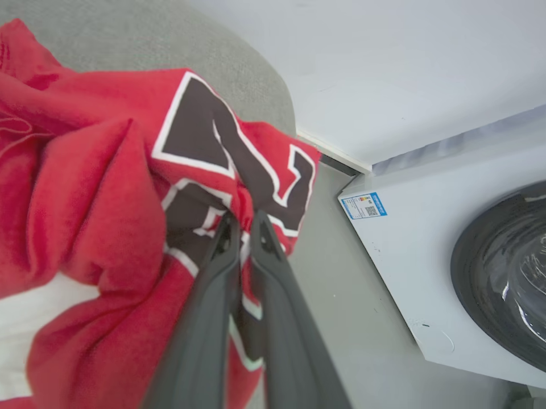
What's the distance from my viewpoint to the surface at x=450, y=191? 28.5 in
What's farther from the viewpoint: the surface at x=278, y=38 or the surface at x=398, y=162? The surface at x=398, y=162
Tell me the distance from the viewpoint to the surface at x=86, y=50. 6.6 in
